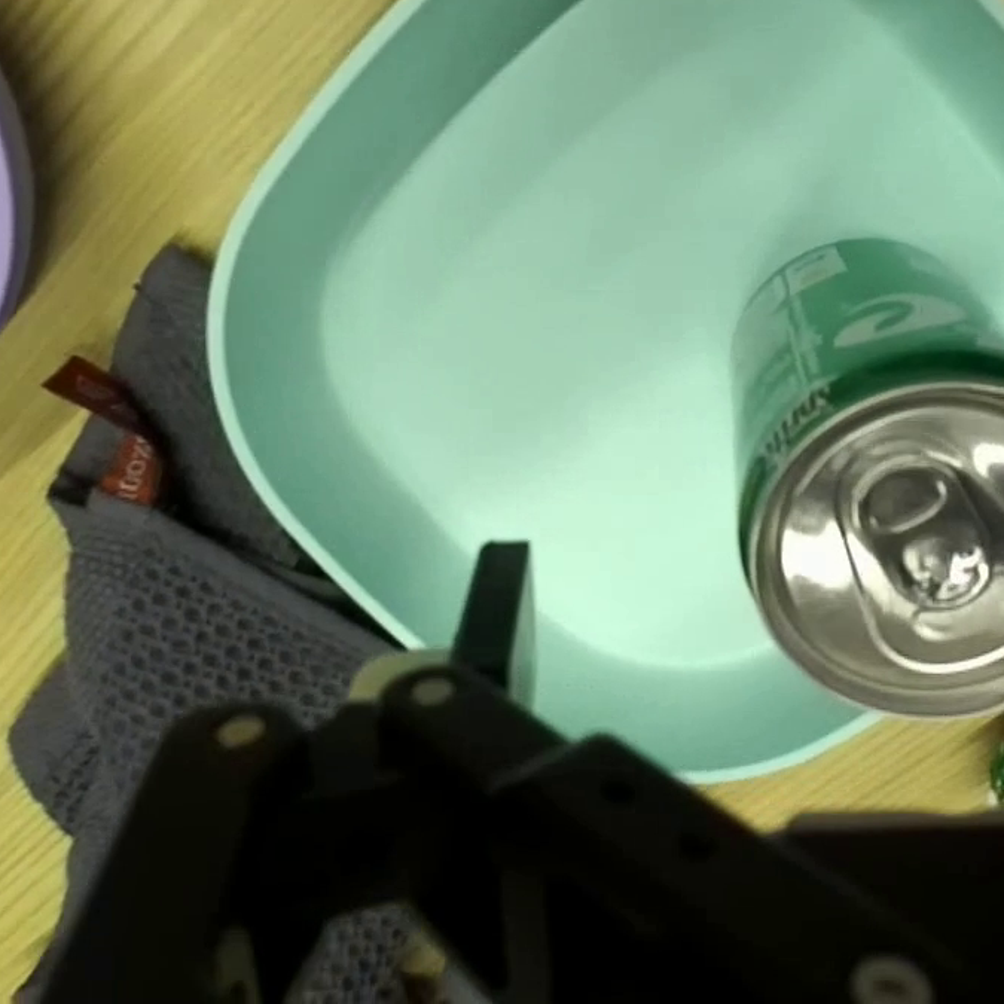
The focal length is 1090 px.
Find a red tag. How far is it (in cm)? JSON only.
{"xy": [79, 384], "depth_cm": 25.8}
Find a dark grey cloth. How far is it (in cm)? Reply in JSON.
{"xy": [204, 626], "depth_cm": 26.1}
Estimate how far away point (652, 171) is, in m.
0.242
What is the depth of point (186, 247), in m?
0.258
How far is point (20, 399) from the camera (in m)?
0.275
